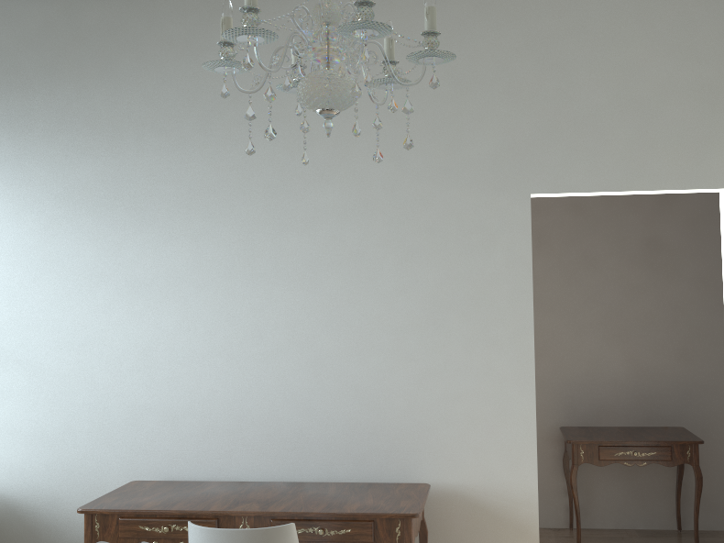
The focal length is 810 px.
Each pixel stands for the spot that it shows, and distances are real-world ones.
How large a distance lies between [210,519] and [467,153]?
200 centimetres

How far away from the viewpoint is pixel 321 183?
157 inches

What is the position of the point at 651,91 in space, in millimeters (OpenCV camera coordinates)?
(1366, -851, 3756)

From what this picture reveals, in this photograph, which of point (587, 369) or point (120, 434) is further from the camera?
point (587, 369)

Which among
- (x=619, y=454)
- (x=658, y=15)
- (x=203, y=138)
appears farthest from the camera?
(x=619, y=454)

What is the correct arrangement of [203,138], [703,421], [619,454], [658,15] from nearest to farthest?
[658,15]
[203,138]
[619,454]
[703,421]

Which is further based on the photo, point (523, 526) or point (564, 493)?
point (564, 493)

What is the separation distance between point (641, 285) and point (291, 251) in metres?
2.55

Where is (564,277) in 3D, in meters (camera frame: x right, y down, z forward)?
(1.35, 0.04, 5.37)

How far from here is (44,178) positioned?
4.23m

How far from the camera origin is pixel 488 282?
385cm

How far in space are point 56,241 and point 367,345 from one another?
1.68 m

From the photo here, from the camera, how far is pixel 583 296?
535 centimetres

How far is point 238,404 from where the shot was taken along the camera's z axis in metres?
4.03

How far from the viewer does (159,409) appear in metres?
4.09

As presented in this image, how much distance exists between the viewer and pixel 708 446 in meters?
5.19

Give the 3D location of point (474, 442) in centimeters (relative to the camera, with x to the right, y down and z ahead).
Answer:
(53, 81, 383)

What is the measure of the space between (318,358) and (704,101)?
2197 millimetres

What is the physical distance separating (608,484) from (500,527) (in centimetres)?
178

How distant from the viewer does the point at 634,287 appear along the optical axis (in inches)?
208

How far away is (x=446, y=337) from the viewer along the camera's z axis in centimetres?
387

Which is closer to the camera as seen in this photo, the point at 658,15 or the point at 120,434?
the point at 658,15

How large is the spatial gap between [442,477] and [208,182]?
1837 mm
